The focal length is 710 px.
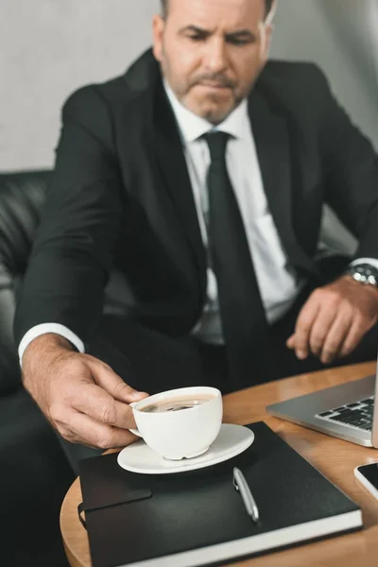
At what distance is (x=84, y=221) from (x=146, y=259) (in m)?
0.22

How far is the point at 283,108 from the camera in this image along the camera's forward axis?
166cm

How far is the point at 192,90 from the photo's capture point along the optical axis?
4.81 ft

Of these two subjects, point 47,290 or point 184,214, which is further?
point 184,214

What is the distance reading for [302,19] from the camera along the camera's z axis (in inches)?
78.7

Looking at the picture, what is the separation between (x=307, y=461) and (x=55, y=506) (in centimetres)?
66

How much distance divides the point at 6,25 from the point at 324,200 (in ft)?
2.84

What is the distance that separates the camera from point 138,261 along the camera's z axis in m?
1.51

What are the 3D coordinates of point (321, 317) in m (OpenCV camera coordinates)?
(0.21, 0.06, 1.15)

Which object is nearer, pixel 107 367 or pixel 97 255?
pixel 107 367

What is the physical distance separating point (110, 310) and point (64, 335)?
0.52 meters

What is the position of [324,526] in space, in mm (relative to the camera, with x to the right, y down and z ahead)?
(108, 193, 565)

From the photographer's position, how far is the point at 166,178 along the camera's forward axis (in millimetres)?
1450

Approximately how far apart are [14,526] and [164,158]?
756mm

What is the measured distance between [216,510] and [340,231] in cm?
159

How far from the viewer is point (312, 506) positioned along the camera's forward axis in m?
0.58

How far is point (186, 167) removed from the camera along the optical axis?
1.47m

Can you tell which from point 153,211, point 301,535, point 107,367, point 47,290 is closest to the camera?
point 301,535

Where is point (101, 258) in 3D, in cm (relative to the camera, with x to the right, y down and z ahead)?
(-16, -5, 132)

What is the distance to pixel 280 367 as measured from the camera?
1515mm

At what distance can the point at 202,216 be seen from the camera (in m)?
1.50

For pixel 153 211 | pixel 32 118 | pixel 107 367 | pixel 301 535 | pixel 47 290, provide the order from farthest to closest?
1. pixel 32 118
2. pixel 153 211
3. pixel 47 290
4. pixel 107 367
5. pixel 301 535
